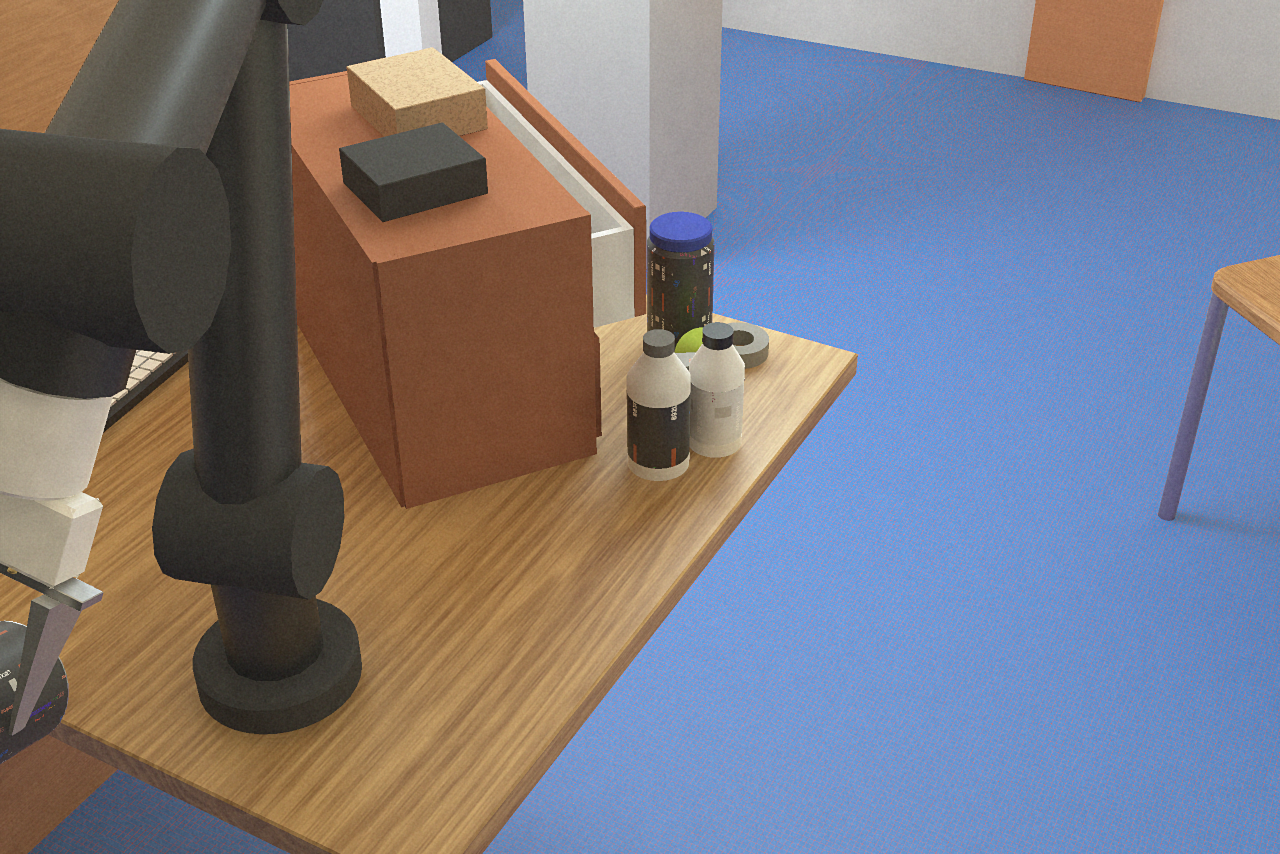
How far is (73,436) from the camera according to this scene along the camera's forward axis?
2.599 ft

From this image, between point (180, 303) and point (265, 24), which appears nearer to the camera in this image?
point (180, 303)

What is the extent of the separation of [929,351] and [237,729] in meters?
2.00

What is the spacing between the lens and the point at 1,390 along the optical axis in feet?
2.54

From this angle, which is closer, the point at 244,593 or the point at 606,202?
the point at 244,593

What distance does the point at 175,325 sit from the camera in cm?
77.6

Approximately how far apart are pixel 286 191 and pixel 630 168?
6.808 ft

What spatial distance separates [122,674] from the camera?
4.309 feet

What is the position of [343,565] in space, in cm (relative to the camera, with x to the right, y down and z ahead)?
(-27.1, 12.7, 142.5)

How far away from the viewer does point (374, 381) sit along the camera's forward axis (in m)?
1.46

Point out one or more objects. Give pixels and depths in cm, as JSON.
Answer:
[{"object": "jar", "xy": [680, 273], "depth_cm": 164.5}]

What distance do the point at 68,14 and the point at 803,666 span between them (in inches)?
52.42

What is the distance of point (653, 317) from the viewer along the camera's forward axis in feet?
5.56

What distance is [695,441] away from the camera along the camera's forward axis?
155.5 centimetres

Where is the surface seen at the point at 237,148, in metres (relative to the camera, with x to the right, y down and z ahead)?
(-0.275, -0.190, 1.066)

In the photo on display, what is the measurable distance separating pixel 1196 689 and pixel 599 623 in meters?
1.26

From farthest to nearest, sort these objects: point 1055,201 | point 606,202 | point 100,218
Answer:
1. point 1055,201
2. point 606,202
3. point 100,218

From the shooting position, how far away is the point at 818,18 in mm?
4208
